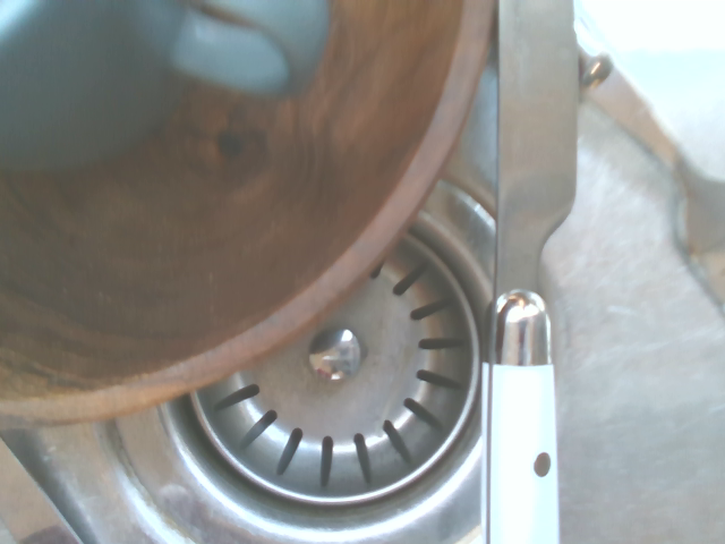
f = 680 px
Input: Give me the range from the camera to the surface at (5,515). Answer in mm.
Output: Approximately 170 mm.
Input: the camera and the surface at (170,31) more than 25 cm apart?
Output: No.
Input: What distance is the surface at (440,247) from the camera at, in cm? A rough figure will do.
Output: It's 18 cm away.
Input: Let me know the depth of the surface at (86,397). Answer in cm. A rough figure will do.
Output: That's 12 cm.
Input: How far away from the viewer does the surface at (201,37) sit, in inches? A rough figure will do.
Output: That's 5 in.
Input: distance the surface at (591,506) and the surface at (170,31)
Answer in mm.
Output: Around 146 mm.
